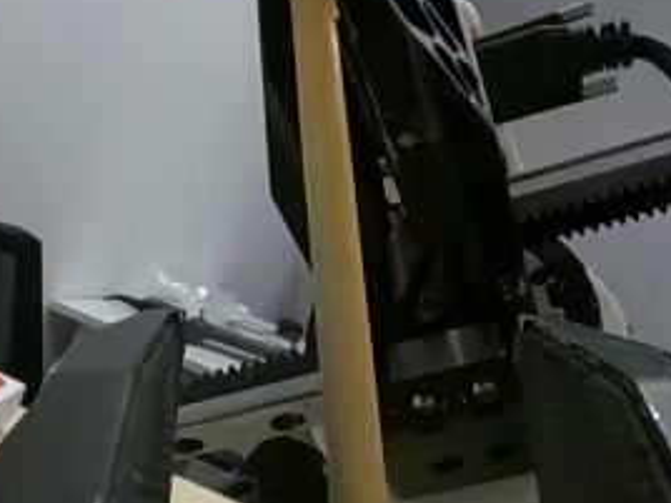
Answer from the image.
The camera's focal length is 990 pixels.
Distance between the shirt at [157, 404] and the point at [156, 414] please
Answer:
I can't see the shirt here.
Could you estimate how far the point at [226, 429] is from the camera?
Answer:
Maybe 17.7 centimeters.
